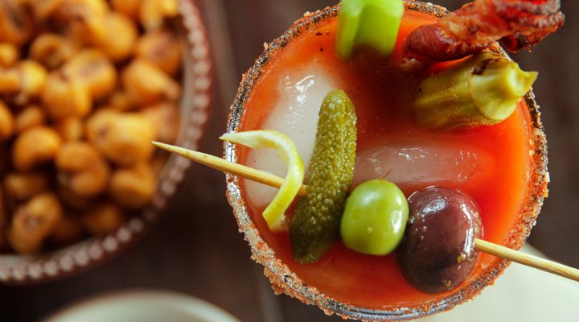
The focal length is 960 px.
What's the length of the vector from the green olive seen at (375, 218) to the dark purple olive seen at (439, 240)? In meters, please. 0.019
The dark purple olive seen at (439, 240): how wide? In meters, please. 0.019
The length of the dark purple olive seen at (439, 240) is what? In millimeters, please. 29
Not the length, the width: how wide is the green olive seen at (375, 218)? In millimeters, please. 20
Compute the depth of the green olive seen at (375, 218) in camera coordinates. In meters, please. 0.259
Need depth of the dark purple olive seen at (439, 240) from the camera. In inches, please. 10.3
